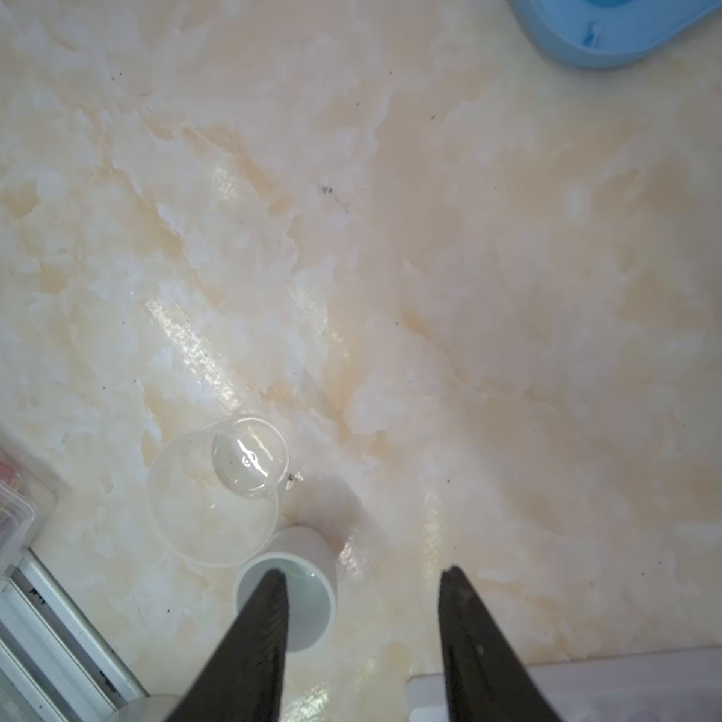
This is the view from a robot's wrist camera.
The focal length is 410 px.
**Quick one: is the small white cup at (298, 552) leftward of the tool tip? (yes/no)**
yes

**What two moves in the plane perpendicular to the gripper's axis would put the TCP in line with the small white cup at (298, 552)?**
You'd move 2.5 centimeters left and 5.7 centimeters down.

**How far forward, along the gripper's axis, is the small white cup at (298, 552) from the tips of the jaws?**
Something like 5.8 centimeters.

